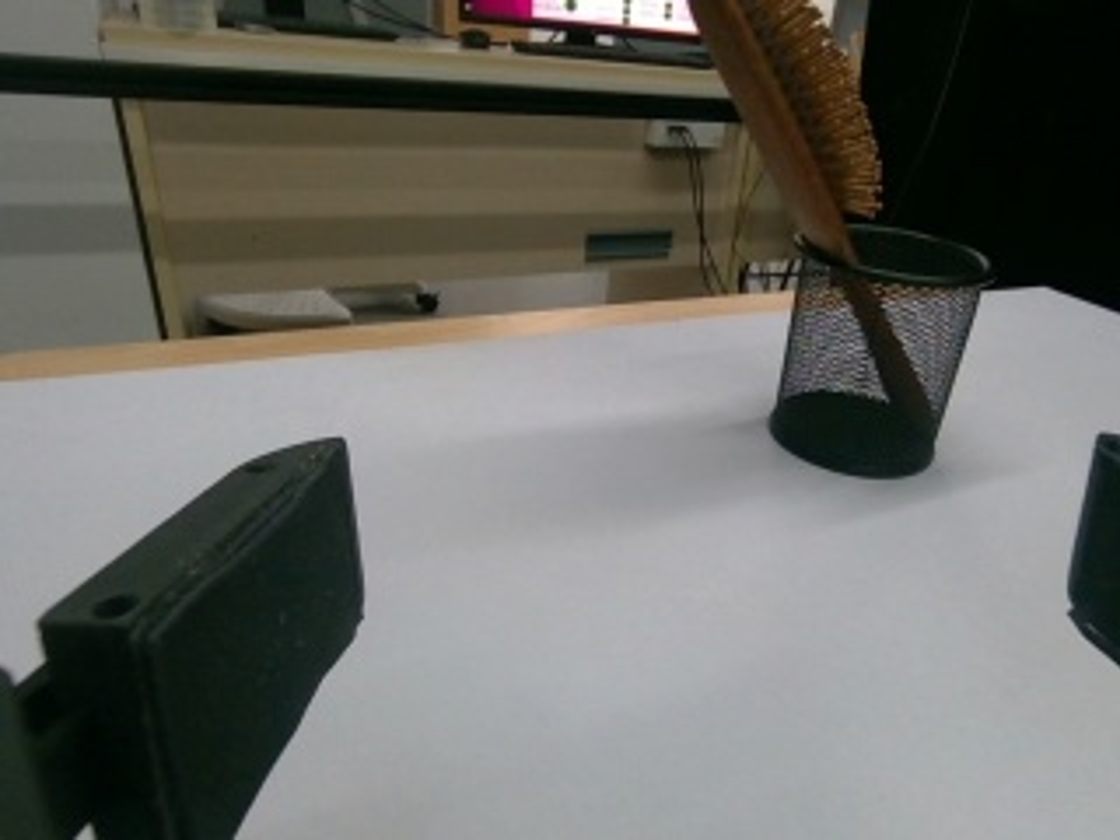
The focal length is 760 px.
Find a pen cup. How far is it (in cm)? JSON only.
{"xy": [883, 309], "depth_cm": 31.5}
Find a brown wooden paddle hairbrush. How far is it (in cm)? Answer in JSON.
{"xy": [785, 71], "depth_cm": 28.5}
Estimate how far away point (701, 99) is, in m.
1.250
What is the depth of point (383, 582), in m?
0.255
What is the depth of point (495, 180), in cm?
147.4
